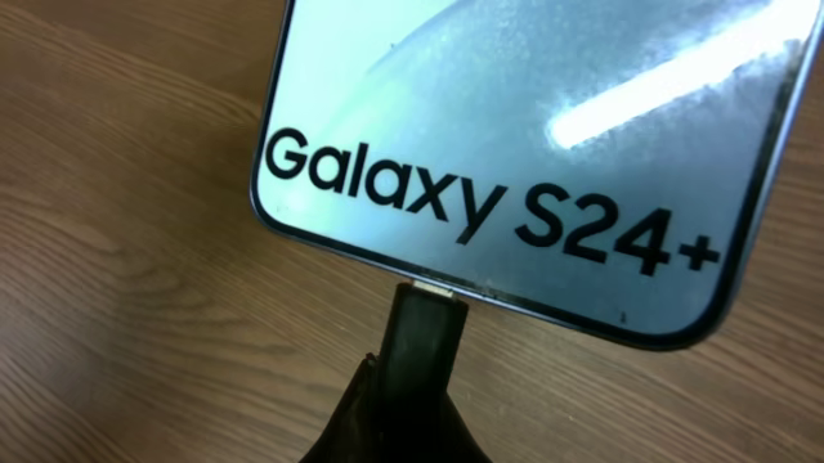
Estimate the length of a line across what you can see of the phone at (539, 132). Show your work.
Actual span ≈ 7.2 cm
Edge pixels: (272, 76), (770, 182)
Apparent span = sqrt((770 - 272)^2 + (182 - 76)^2) = 509 px
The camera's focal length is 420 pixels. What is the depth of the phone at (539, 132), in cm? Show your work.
Depth = focal length * actual span / apparent span = 420 * 7.2 / 509 = 5.9 cm
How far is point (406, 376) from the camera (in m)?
0.07
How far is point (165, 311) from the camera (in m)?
0.33
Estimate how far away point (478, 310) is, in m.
0.29
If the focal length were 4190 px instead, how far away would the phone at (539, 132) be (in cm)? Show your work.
Depth = focal length * actual span / apparent span = 4190 * 7.2 / 509 = 59.3 cm
